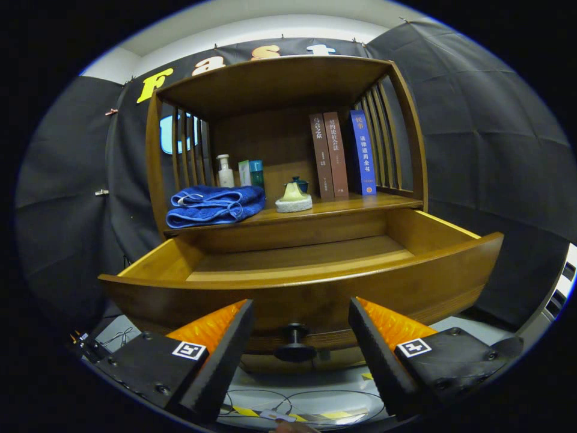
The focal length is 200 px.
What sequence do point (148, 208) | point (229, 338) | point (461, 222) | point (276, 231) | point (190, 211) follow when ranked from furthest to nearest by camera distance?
1. point (148, 208)
2. point (461, 222)
3. point (276, 231)
4. point (190, 211)
5. point (229, 338)

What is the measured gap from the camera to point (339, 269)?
340 mm

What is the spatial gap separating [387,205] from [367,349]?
298 millimetres

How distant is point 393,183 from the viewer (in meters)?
0.449

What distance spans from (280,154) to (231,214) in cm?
39.9

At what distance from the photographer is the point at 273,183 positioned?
0.662 meters

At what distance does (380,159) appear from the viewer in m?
0.479

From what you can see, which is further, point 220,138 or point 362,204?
point 220,138

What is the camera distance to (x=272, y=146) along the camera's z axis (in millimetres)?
631

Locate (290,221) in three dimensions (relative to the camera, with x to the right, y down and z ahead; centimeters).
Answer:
(0.3, 0.9, 32.9)

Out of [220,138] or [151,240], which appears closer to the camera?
[220,138]

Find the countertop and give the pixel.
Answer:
(345, 206)

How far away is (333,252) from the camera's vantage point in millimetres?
407

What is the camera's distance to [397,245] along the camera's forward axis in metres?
0.386

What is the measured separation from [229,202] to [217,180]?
1.126 feet

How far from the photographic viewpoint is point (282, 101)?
53.6 cm

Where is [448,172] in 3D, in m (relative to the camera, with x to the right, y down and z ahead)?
(0.718, -0.240, 0.652)

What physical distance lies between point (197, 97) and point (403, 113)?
1.625 ft

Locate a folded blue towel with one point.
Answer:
(215, 206)

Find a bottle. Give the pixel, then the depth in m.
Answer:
(223, 172), 0.543 m
